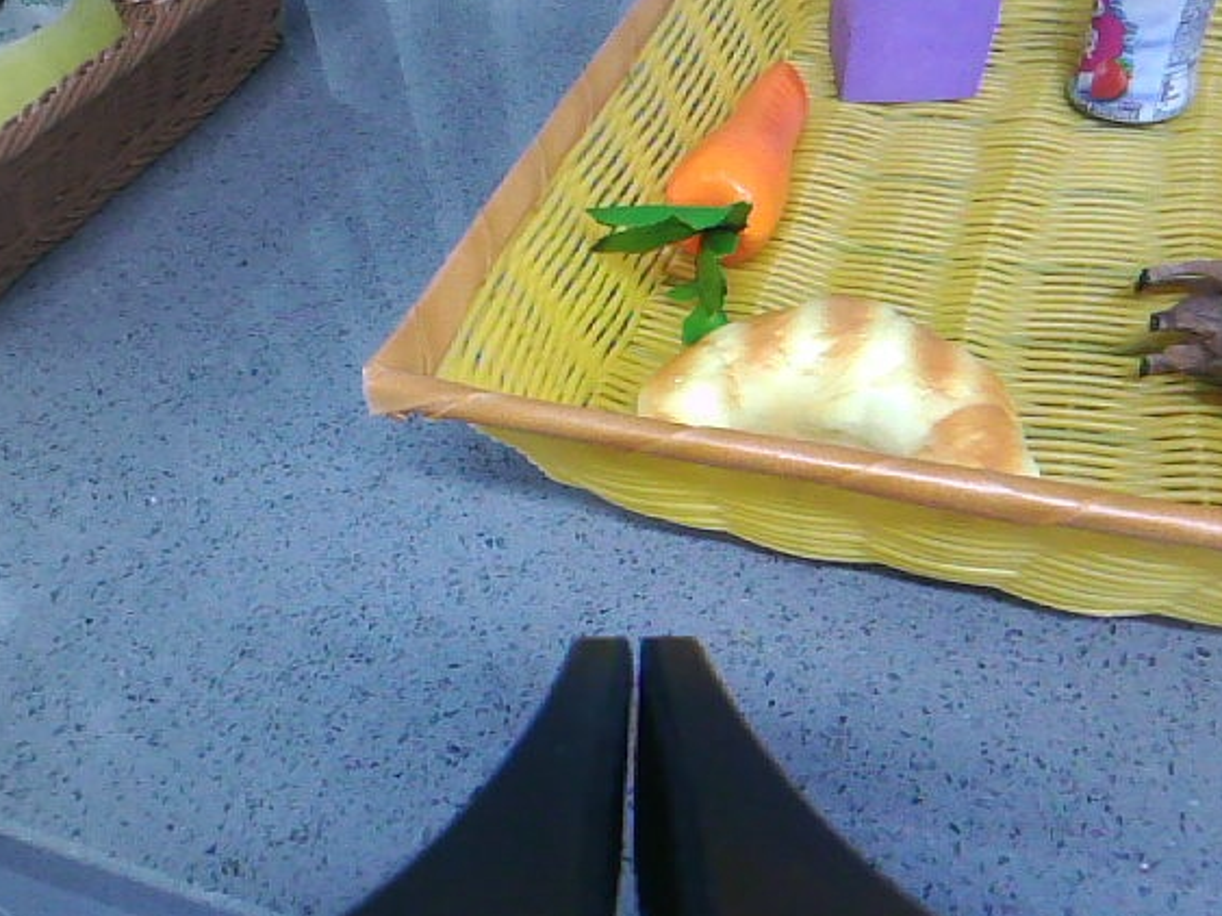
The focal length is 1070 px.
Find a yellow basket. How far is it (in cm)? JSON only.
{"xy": [999, 213], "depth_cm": 40.9}
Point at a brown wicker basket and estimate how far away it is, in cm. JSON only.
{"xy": [198, 14], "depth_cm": 46.5}
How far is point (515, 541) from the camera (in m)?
0.326
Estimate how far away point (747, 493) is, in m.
0.268
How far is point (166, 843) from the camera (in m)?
0.270
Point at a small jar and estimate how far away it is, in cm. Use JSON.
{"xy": [1134, 79], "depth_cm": 42.4}
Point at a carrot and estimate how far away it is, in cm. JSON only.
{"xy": [743, 159], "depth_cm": 37.5}
